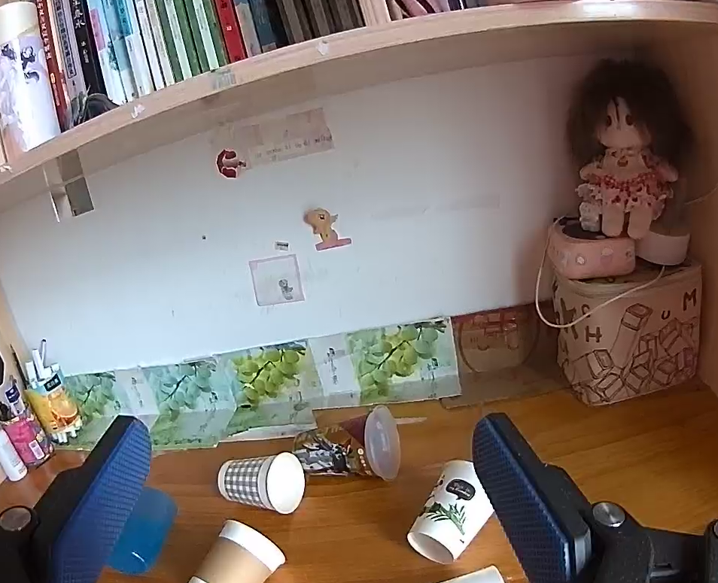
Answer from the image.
The depth of the spot at (533, 79) is five hundred forty millimetres.
The estimated distance from the spot at (220, 339) to the spot at (331, 411) is two hundred five millimetres.
From the spot at (517, 212) to the spot at (506, 234) it is thirty-four millimetres.
The estimated depth of the spot at (220, 339) from the camera is seven hundred millimetres.
The spot at (284, 236) has a depth from the camera of six hundred thirty-eight millimetres.
Along the camera's viewing axis, the spot at (331, 411) is six hundred seventy-eight millimetres out.
The direct distance between the spot at (494, 157) and the spot at (284, 236) works out to three hundred eight millimetres.
